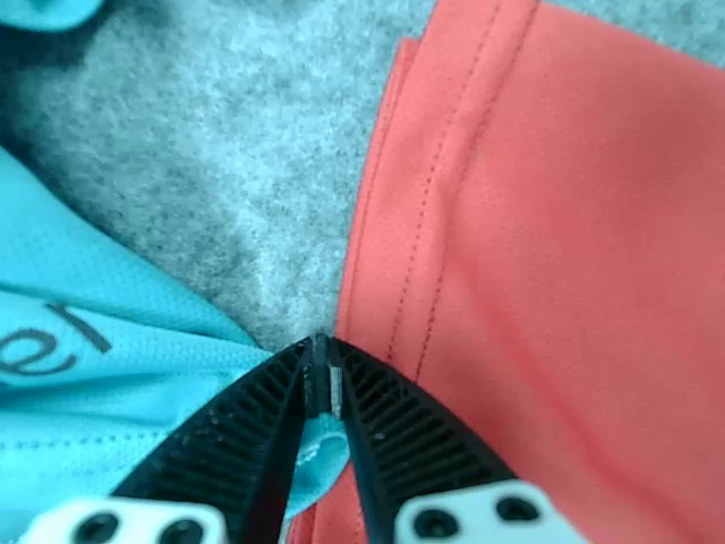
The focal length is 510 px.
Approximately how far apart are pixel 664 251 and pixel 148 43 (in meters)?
0.122

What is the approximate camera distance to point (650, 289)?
0.387 ft

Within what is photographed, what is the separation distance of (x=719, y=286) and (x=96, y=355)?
5.21 inches

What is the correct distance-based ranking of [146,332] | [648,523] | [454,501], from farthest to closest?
[648,523], [146,332], [454,501]

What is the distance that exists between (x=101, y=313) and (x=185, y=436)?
2.8cm

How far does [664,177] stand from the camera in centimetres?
11.3

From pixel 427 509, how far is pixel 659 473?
0.281ft

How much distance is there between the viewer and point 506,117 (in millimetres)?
111

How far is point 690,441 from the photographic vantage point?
0.125 m

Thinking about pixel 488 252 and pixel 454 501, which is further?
pixel 488 252

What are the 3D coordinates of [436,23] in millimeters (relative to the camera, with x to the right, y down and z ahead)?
(19, -51, 110)

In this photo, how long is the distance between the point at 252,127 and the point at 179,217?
0.026 m

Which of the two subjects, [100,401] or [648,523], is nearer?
[100,401]

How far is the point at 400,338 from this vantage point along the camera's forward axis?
0.120 meters

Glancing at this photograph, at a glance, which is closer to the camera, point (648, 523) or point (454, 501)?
point (454, 501)

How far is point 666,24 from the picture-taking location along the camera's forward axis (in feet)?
0.366

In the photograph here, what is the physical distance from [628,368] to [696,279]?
0.083 feet

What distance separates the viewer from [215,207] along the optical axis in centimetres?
11.7

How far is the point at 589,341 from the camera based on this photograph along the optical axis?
0.121 metres

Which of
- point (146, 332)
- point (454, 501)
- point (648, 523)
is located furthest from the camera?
point (648, 523)

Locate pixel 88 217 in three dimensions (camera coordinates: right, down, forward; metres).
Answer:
(-0.059, -0.011, 0.117)

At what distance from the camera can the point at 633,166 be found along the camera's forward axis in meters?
0.113

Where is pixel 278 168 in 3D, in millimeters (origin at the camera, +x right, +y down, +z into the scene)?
(-16, -22, 116)
